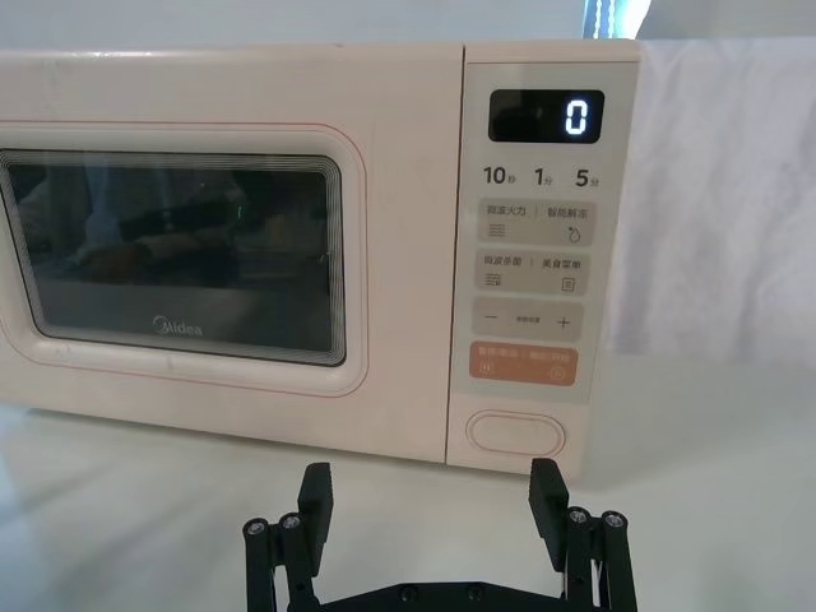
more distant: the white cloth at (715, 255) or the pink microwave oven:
white cloth
